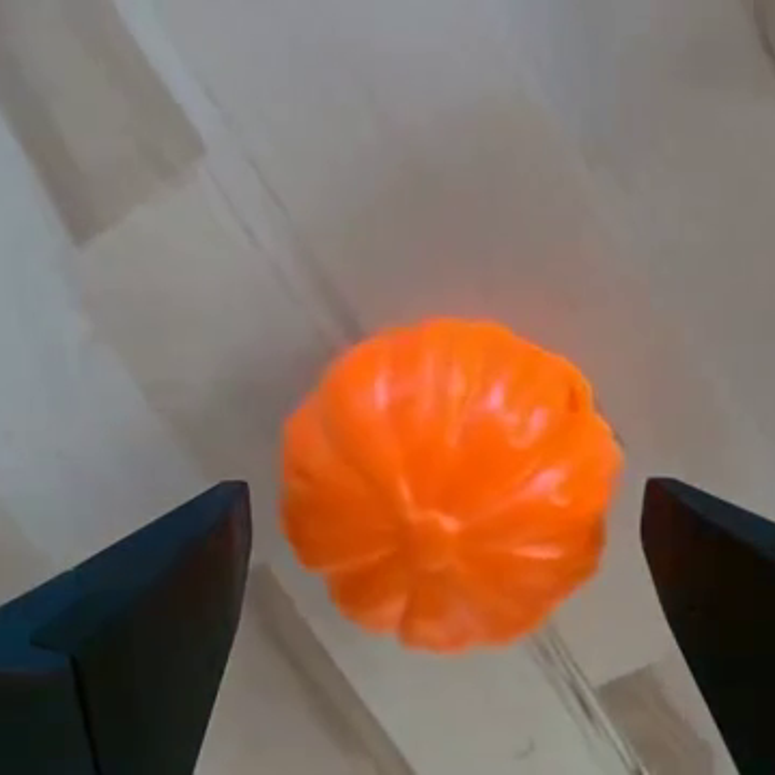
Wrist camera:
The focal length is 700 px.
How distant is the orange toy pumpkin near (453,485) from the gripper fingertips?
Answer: 1.6 centimetres
